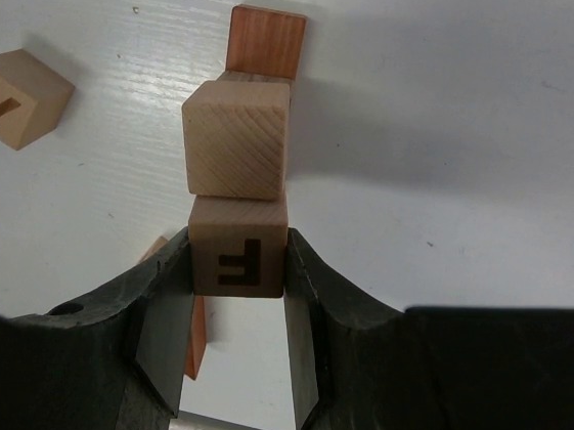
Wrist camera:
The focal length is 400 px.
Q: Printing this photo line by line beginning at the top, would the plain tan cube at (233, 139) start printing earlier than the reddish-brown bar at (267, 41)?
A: no
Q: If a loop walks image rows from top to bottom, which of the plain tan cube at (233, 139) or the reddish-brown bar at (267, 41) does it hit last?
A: the plain tan cube
